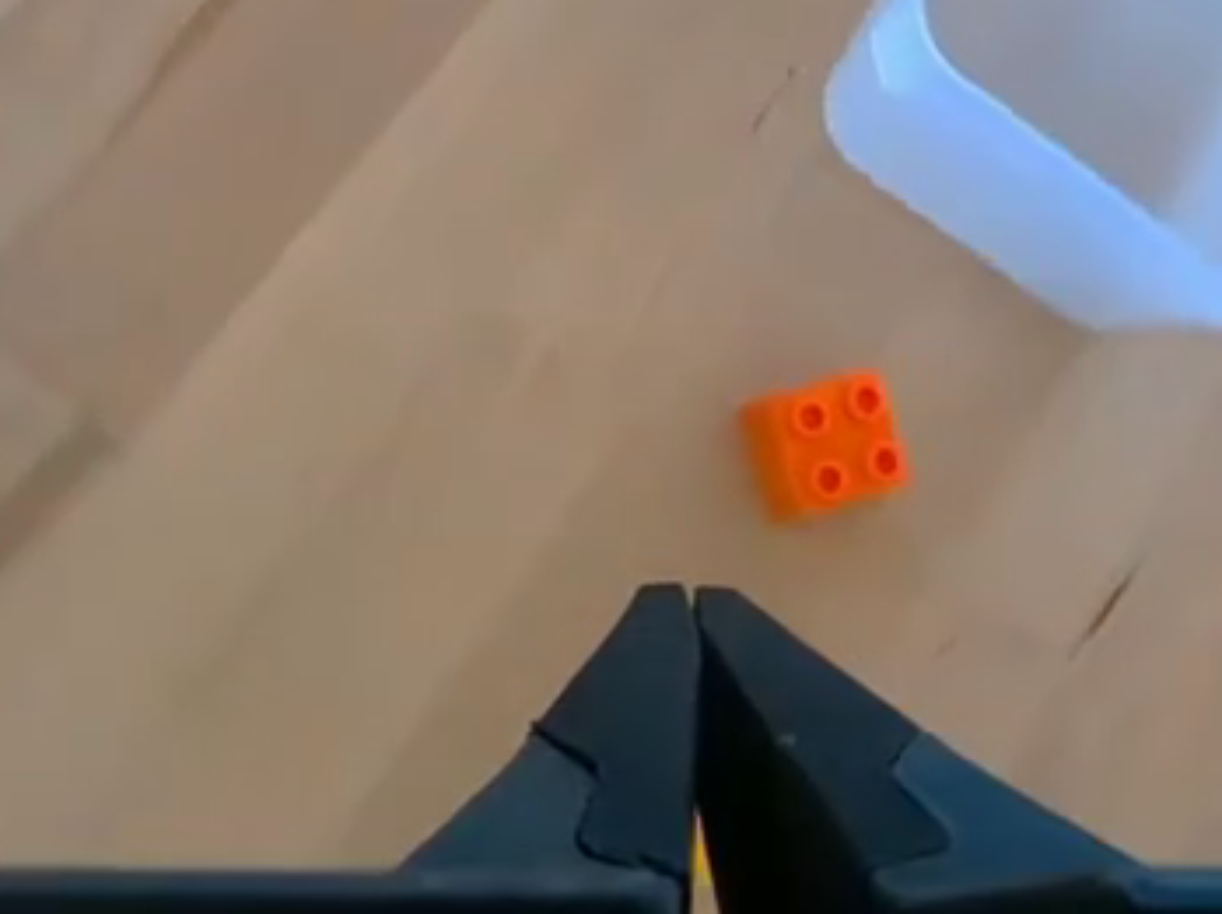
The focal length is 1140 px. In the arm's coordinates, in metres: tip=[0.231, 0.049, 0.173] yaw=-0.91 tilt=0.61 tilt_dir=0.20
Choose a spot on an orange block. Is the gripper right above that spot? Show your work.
Orange block: at (824, 425)
Where the gripper would land: (403, 665)
Offset right in the picture: about 0.099 m
Offset up in the picture: about 0.059 m
Picture right, in the arm's axes = (cos(yaw), sin(yaw)) = (cos(-0.91), sin(-0.91)) = (0.614, -0.790)
Picture up, in the arm's axes = (-sin(yaw), cos(yaw)) = (0.790, 0.614)
Move = offset right * picture right + offset up * picture up = 0.099 * (0.614, -0.790) + 0.059 * (0.790, 0.614) = (0.107, -0.042) m
Goal = tip + move = (0.231, 0.049) + (0.107, -0.042) = (0.338, 0.007) m
Length of the move = sqrt(0.107^2 + (-0.042)^2) = 0.115 m
Lined up (within 0.02 m)? 0.115 >= 0.02, so no
